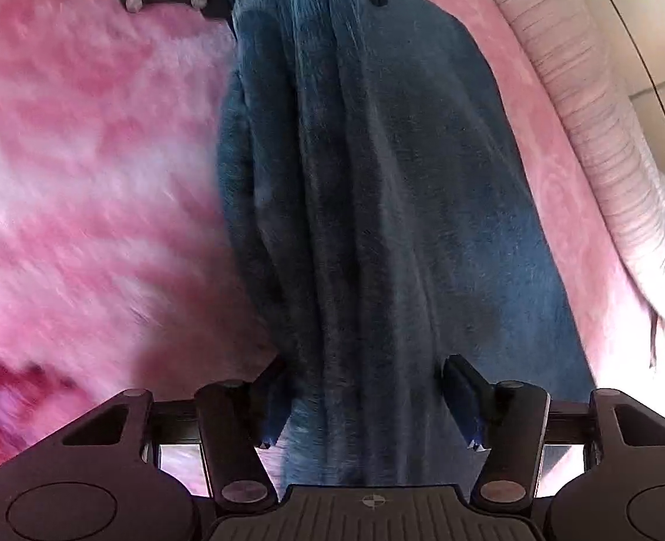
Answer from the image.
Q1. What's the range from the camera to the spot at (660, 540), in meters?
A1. About 0.038 meters

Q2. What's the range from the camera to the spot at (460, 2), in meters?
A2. About 0.457 meters

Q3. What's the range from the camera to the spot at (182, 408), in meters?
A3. About 0.087 meters

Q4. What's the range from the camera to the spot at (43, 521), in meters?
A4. About 0.046 meters

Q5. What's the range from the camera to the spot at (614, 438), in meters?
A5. About 0.062 meters

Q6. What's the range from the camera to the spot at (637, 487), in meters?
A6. About 0.049 meters

